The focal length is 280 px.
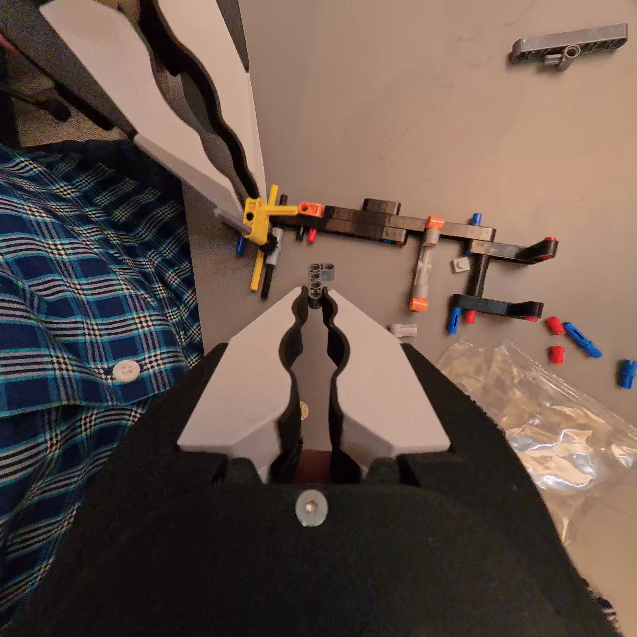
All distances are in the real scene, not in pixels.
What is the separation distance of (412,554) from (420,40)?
0.833 ft

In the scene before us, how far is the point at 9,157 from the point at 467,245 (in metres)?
0.277

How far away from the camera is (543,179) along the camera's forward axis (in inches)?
6.44

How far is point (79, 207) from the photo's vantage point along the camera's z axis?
0.590ft

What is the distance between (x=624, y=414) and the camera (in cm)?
15.7

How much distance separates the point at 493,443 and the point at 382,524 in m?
0.035

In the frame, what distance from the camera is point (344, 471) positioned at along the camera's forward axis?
179 millimetres

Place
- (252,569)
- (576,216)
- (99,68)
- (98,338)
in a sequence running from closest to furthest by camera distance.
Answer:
(252,569) → (99,68) → (98,338) → (576,216)

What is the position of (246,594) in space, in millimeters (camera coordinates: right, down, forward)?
(-10, 40, 40)

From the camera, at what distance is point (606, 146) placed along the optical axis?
158 millimetres

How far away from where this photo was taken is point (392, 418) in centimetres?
7.0

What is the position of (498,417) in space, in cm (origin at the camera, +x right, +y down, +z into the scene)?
(10.6, 5.9, 16.5)

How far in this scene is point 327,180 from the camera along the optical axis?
7.26 inches

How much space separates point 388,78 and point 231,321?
0.622ft

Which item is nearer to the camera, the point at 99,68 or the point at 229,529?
the point at 229,529

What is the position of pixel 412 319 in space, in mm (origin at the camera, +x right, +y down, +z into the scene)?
(59, 1, 176)

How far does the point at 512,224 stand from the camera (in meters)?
0.166

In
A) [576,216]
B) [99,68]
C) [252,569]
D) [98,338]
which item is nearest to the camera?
[252,569]

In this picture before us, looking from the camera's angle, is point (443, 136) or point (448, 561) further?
point (443, 136)

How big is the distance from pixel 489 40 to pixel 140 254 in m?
0.265

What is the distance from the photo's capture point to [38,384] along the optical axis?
0.319 feet

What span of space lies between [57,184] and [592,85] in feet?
1.091

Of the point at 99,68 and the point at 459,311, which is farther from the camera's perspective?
the point at 459,311
